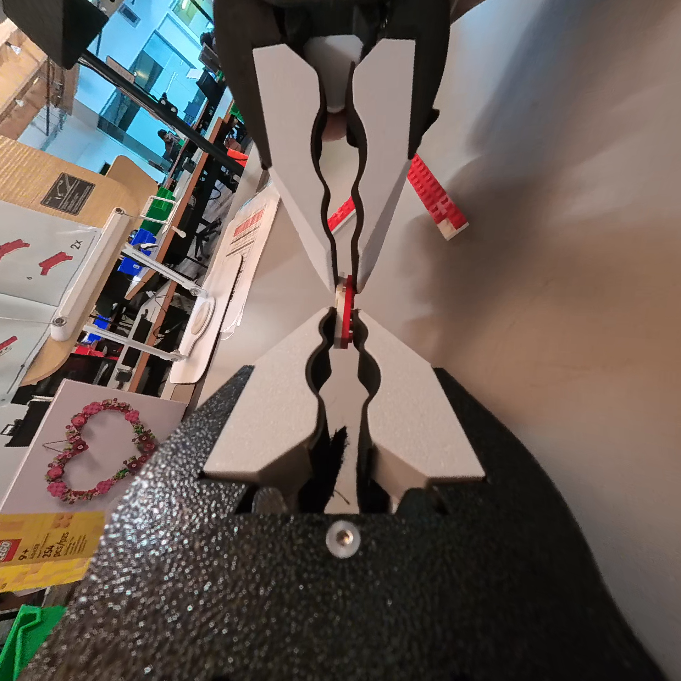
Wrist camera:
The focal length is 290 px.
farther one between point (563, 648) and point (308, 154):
Point (308, 154)
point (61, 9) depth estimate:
405 millimeters
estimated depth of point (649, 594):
89 millimeters
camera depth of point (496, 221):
172 millimeters
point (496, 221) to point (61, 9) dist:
672 millimeters
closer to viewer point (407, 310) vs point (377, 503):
Point (377, 503)
